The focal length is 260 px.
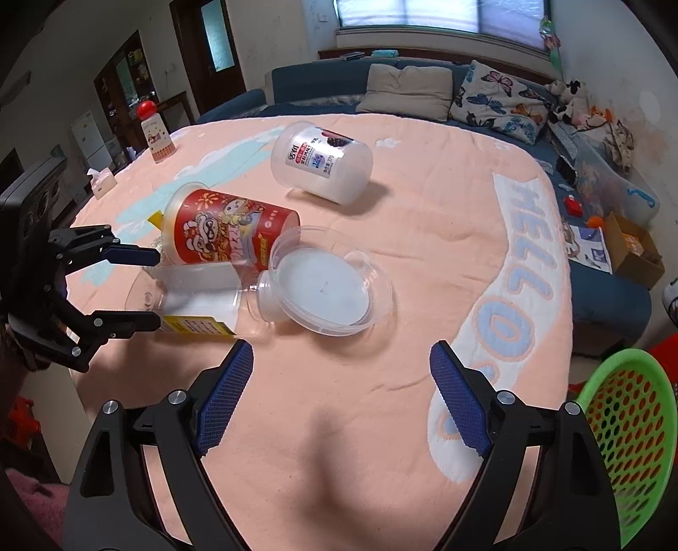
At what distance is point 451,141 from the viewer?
1.264 feet

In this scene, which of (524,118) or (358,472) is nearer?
(358,472)

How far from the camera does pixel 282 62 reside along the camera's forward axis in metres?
1.68

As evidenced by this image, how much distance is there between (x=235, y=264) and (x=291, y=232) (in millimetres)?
55

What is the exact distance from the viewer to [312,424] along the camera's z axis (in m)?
0.15

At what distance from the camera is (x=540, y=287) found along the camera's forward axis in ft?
0.64

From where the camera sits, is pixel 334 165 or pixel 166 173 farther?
pixel 166 173

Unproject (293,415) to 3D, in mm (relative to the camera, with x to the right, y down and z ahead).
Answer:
(-32, 96, 156)

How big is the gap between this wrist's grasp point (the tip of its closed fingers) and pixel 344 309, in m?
0.06

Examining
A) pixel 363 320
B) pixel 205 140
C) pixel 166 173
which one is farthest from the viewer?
pixel 205 140

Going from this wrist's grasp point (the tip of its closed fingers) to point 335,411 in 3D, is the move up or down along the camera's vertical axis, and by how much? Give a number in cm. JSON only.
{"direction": "down", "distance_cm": 5.5}

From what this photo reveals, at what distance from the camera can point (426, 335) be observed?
184 mm

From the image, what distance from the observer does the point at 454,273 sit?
0.22m

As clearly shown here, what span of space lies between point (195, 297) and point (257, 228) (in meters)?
0.10

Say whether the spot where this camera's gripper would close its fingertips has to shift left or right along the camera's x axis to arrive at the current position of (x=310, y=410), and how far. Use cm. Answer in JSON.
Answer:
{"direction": "left", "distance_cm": 2.2}

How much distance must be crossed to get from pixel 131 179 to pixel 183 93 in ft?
9.13

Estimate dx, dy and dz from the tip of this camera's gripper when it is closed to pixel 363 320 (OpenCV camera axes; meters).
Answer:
(0.015, -0.002, 0.060)

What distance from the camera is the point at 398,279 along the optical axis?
0.22 meters

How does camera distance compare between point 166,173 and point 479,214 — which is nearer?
point 479,214

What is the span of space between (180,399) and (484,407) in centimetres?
9.9

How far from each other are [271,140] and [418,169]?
31.3 centimetres

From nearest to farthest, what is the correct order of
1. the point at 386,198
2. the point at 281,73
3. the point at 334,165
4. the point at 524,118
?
the point at 334,165 < the point at 386,198 < the point at 524,118 < the point at 281,73

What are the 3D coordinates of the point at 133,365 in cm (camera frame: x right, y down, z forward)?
(-20.5, 9.1, 18.4)

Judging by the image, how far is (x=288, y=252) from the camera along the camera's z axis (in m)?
0.20

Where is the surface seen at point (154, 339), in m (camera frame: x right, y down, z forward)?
(-0.184, 0.065, 0.202)

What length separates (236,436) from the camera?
146 millimetres

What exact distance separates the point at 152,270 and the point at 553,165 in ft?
4.94
